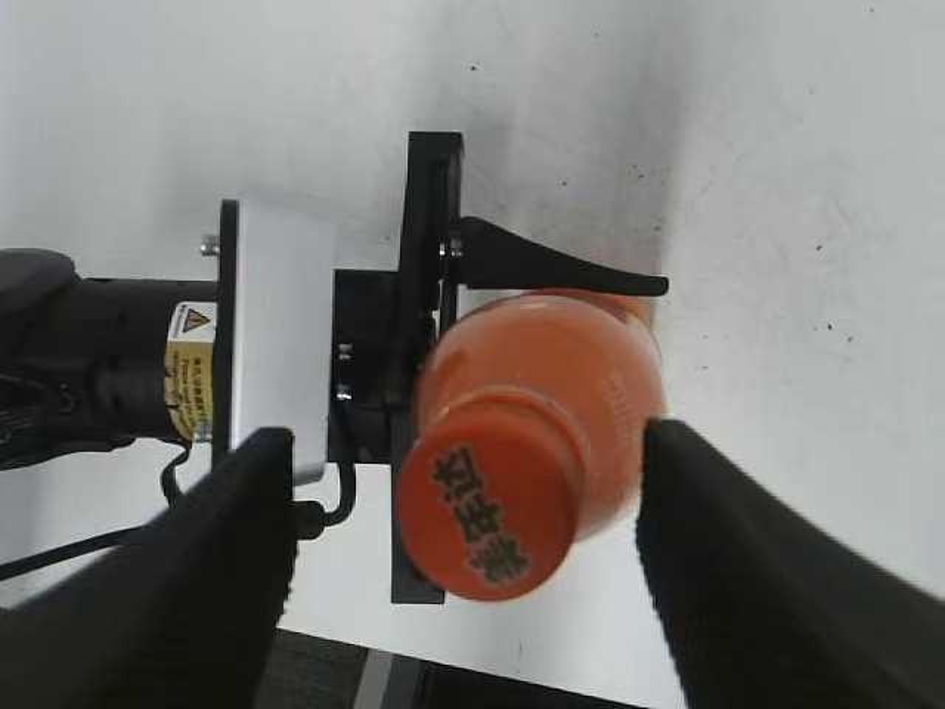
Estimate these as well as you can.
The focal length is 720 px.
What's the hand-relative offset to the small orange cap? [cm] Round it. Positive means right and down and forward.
0, -1, -1
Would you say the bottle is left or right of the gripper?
right
